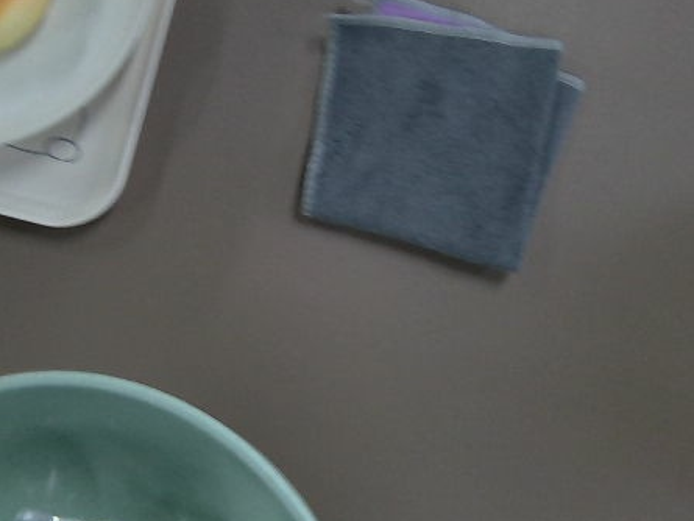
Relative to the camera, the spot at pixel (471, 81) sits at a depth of 389 mm.
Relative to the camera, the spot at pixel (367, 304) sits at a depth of 389 mm.
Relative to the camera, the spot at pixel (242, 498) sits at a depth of 180 mm.
